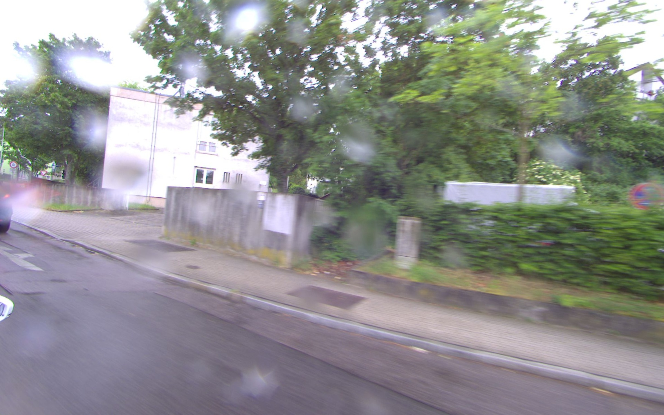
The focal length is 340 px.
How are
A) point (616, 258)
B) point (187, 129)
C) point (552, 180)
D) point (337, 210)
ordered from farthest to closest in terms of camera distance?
point (187, 129) > point (552, 180) > point (337, 210) > point (616, 258)

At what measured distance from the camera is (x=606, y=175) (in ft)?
88.0

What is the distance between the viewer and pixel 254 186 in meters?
29.3

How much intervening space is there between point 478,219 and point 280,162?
27.1ft

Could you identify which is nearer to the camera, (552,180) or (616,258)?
(616,258)

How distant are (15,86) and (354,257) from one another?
30.8 meters

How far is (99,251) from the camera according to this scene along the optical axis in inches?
337

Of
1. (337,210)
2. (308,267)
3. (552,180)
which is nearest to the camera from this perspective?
(308,267)

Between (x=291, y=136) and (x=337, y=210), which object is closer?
(x=337, y=210)

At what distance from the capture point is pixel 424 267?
7071mm

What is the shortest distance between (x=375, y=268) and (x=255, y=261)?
348 cm

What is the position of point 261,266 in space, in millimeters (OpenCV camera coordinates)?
(-1824, 1197, 8621)

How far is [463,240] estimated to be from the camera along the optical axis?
7402 mm

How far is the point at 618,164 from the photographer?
1089 inches

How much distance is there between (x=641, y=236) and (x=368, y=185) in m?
7.89

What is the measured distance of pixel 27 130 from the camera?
2392cm

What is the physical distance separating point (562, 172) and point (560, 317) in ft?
72.2

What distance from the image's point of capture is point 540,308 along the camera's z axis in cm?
590

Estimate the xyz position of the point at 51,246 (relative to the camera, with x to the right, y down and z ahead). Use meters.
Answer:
(-7.29, 0.74, 8.83)

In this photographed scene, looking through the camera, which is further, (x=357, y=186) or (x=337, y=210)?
(x=357, y=186)

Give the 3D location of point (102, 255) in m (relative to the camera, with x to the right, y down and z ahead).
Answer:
(-5.69, 0.91, 8.39)

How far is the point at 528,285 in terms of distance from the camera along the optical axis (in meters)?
6.65

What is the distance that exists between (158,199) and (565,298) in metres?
28.3
